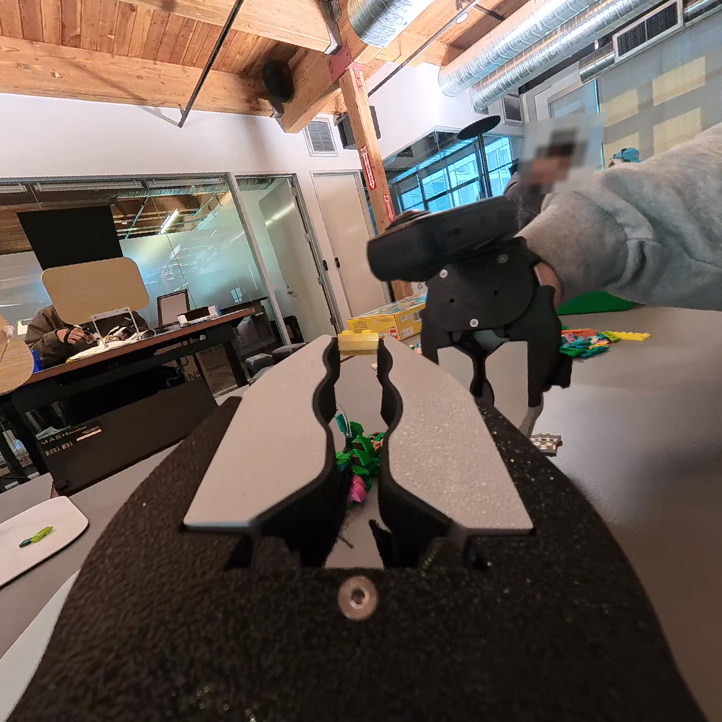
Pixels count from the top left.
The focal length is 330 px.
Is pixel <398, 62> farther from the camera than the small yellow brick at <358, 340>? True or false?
true
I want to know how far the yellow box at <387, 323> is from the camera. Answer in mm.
751 millimeters, roughly.
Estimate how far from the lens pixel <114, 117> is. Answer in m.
Estimated at 3.218 meters.
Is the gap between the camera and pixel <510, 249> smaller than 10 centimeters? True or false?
false
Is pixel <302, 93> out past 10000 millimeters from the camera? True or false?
false
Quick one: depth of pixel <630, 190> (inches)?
About 8.6 inches.
